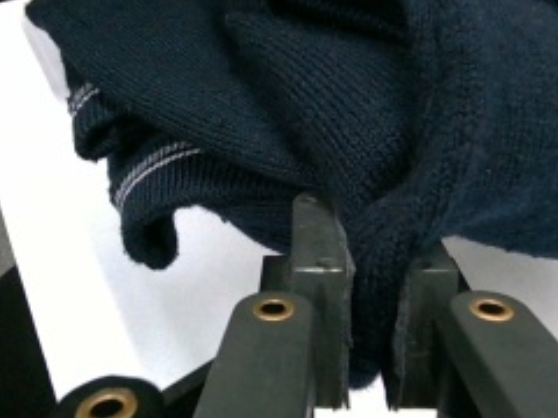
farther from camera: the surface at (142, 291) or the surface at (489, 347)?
the surface at (142, 291)
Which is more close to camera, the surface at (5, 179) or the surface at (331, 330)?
the surface at (331, 330)
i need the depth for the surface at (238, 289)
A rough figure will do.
25 centimetres
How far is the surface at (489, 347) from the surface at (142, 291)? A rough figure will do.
22 centimetres
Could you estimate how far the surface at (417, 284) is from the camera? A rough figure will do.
8 centimetres
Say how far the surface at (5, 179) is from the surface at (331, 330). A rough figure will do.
30 centimetres
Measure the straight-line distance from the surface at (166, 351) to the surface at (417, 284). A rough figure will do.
18 centimetres
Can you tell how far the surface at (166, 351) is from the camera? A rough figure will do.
24 centimetres
